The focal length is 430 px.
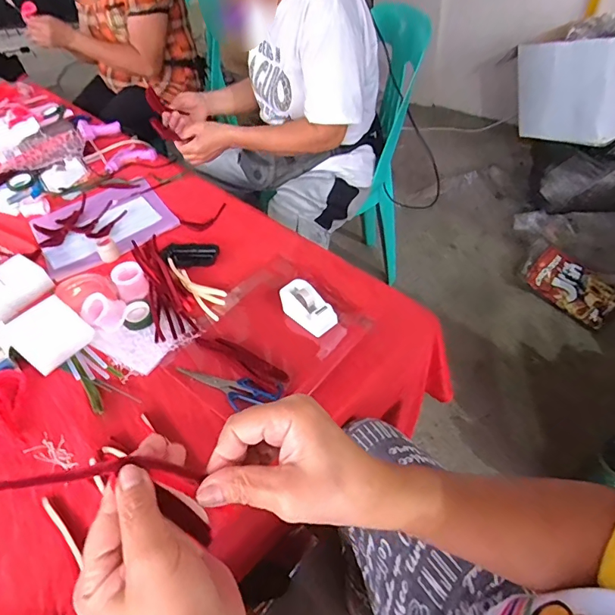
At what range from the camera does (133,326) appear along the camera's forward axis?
0.762 m

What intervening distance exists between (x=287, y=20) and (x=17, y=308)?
2.551 ft

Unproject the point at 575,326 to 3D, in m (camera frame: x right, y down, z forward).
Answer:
(0.802, 0.058, 1.299)

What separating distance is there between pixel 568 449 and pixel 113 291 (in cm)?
105.3

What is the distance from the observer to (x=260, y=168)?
108.2 centimetres

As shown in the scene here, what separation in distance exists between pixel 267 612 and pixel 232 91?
122.5 cm

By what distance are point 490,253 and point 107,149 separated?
127.8cm

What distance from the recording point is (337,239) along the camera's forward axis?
1667 millimetres

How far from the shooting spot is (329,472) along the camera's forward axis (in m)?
0.256

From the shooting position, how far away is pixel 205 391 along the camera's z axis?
2.211 ft

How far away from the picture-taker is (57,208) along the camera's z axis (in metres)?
1.061

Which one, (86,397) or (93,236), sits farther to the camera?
(93,236)

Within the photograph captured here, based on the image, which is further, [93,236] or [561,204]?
[561,204]

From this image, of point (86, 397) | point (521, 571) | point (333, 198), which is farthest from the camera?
point (333, 198)

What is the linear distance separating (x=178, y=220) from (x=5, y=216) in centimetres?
45.9

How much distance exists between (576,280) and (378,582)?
123.5cm

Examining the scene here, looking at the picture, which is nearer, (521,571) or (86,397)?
(521,571)

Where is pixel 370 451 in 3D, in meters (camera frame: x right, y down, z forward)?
(0.085, 0.192, 0.582)

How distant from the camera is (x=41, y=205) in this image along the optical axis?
103.8cm

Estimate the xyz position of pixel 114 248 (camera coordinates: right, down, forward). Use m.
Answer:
(-0.394, -0.120, 0.889)

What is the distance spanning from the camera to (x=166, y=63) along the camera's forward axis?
1.538 meters

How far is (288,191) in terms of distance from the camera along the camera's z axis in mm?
1077

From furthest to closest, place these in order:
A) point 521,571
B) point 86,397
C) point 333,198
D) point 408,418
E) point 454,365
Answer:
1. point 454,365
2. point 333,198
3. point 408,418
4. point 86,397
5. point 521,571
